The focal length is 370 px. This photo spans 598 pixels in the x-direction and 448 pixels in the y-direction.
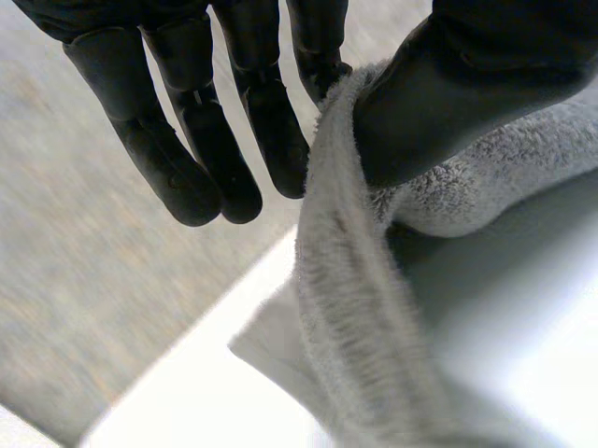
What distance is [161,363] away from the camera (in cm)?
55.9

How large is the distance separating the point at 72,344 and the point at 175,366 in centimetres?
16.2

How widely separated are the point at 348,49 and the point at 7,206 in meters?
0.593

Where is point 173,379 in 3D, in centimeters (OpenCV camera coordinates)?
(-16.4, 19.8, 47.3)

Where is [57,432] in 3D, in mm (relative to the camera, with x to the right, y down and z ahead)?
(-354, 300, 530)

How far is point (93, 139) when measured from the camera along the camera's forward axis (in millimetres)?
528

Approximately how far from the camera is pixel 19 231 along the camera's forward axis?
50.2 centimetres

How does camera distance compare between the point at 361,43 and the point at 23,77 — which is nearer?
the point at 23,77

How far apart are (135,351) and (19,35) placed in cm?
47.3

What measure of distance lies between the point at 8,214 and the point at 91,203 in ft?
0.331

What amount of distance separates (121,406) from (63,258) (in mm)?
231

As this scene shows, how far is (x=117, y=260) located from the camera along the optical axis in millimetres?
548

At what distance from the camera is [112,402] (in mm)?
555

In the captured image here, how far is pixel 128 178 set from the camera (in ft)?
1.796

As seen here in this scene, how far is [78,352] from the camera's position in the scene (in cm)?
53.6

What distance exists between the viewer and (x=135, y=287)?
0.560 meters

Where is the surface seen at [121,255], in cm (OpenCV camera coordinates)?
(-26.8, 4.3, 55.0)

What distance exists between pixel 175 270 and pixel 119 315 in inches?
4.11

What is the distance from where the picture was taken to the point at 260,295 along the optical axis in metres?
0.499
